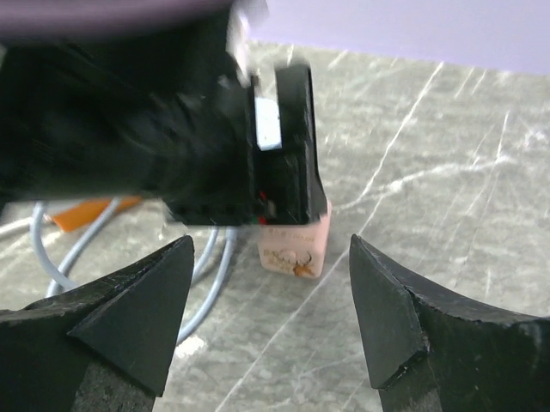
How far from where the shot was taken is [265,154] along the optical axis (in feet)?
0.69

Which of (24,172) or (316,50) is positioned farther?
(316,50)

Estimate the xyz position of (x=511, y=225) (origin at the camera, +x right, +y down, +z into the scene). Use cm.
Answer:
(23.6, 2.2, 34.3)

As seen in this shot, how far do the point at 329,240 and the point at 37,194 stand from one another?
10.42 inches

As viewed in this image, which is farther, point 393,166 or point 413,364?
point 393,166

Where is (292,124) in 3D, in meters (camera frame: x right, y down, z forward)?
(0.007, -0.048, 0.204)

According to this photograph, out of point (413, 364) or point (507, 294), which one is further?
point (507, 294)

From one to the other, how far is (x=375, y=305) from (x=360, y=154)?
1.085ft

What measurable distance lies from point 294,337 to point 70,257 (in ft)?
0.78

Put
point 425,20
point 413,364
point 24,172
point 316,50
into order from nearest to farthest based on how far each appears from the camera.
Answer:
point 413,364 < point 24,172 < point 425,20 < point 316,50

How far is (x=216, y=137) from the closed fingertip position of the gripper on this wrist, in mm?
72

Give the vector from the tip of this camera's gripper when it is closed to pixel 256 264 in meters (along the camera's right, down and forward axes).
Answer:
(-0.019, 0.041, 0.182)

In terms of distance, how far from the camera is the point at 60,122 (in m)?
0.11

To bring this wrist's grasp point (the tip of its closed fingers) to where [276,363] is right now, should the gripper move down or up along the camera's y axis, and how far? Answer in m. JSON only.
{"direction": "down", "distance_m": 0.112}

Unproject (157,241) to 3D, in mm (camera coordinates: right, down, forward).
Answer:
(-129, 39, 353)

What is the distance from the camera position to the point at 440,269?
0.32 metres

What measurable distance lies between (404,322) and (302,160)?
0.13 m

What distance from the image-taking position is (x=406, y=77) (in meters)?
0.51

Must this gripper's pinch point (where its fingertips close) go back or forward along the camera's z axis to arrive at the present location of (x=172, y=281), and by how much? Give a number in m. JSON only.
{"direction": "back", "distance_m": 0.025}

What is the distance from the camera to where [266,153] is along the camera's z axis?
20.8 cm

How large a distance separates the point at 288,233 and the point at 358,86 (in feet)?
1.03

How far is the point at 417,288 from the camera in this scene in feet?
0.29

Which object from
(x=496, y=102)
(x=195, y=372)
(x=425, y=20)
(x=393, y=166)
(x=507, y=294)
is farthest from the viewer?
(x=425, y=20)

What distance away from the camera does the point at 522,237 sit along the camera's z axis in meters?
0.33

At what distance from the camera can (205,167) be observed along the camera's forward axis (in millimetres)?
184

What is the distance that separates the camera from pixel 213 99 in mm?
190

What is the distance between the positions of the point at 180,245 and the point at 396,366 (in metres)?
0.09
